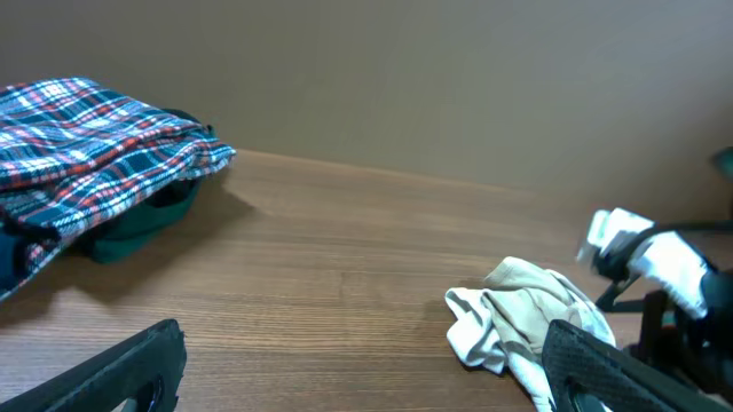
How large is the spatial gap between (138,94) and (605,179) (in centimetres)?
83.2

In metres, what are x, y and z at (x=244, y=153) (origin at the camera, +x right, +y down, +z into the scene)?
(-0.192, -0.083, 0.581)

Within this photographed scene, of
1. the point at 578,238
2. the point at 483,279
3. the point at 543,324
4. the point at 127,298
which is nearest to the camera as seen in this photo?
the point at 127,298

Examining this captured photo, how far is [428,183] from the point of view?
0.637 metres

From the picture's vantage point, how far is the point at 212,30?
49.7cm

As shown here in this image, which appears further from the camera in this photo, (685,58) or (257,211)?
(685,58)

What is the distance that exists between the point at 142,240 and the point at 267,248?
116 mm

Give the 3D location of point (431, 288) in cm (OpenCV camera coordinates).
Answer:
(6.8, 8.7, 39.5)

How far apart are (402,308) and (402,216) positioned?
0.586 ft

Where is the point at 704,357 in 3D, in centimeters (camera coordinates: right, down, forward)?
(20.9, 9.3, 22.8)

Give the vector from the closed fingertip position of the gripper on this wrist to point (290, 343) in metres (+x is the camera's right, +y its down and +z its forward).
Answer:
(-0.061, 0.075, 0.200)

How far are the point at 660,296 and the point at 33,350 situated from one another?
0.427 metres

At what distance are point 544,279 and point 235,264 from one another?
31.8 centimetres

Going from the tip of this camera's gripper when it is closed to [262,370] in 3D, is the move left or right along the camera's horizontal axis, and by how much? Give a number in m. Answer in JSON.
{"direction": "left", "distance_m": 0.076}

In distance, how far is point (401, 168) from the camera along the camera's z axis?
2.146ft

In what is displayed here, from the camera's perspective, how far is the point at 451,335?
33.1cm

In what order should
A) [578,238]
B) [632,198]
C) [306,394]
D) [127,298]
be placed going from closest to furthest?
[306,394] < [127,298] < [578,238] < [632,198]

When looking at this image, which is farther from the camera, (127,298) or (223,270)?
(223,270)

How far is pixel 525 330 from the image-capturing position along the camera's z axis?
0.334 m

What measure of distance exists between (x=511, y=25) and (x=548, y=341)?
0.568 metres

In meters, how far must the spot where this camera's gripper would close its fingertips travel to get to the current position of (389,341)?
0.241

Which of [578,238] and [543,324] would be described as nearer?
[543,324]

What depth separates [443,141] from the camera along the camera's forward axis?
636mm

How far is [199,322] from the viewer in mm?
294

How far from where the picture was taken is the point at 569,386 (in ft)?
0.277

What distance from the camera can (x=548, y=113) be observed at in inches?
24.97

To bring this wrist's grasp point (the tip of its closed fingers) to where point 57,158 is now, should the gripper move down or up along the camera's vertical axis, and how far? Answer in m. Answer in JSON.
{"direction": "up", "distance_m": 0.077}
